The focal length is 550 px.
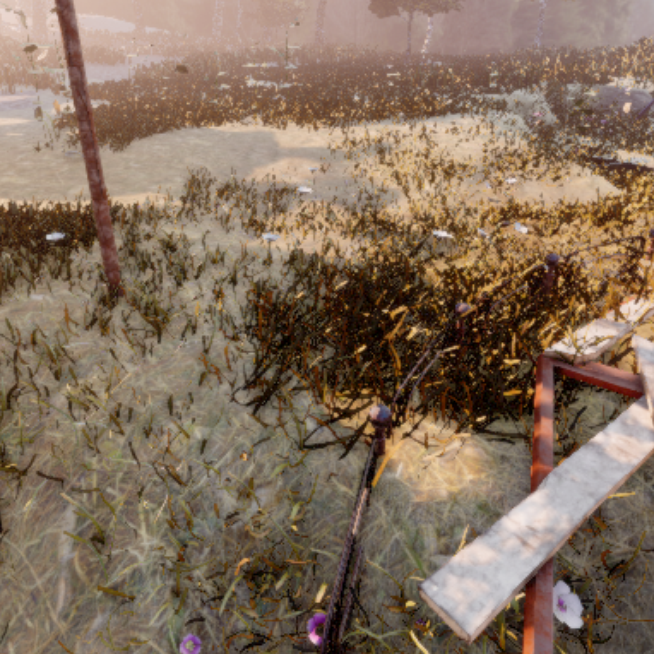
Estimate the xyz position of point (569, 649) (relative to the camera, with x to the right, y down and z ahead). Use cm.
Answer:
(158, 207, 384)

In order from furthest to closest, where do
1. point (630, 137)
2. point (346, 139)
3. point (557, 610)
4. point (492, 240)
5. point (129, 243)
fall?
point (630, 137) → point (346, 139) → point (492, 240) → point (129, 243) → point (557, 610)

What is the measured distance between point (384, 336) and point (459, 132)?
420 inches

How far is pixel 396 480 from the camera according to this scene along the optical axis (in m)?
4.29

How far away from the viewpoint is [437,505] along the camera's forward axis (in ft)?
13.7

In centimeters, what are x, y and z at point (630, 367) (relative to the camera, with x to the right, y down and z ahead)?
(323, 39, 595)

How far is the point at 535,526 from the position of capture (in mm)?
3380

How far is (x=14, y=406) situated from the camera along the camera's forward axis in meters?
4.89

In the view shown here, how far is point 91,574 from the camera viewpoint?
4.01 metres

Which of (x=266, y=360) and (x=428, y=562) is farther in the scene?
(x=266, y=360)

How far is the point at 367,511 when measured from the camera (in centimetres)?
410

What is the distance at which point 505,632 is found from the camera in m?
3.66

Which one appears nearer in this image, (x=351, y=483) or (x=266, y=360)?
(x=351, y=483)

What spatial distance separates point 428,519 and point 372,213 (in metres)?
6.53

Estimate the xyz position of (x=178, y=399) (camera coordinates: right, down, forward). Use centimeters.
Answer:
(-131, 61, 491)

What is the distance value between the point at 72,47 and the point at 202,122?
12159mm

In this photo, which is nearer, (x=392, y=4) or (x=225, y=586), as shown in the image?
(x=225, y=586)

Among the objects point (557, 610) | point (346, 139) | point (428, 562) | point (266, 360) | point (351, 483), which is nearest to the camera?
point (557, 610)

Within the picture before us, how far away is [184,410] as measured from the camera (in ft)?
15.8

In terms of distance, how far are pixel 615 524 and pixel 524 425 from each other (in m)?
0.93

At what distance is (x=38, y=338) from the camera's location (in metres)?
5.51

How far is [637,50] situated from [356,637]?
39411 millimetres

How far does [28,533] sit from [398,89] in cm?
2219
